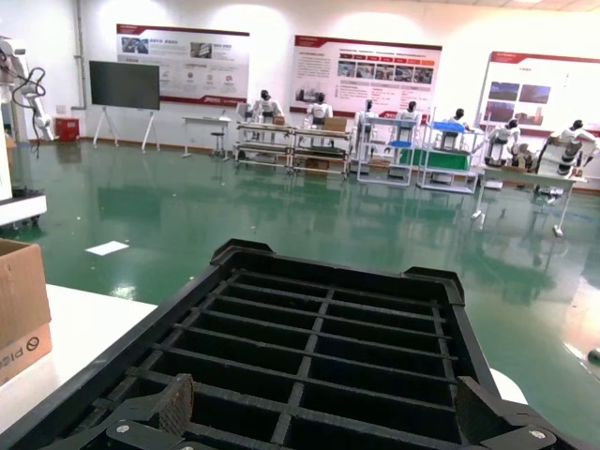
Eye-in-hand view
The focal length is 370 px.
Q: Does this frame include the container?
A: yes
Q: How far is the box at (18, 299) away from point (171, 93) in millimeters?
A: roughly 6646 mm
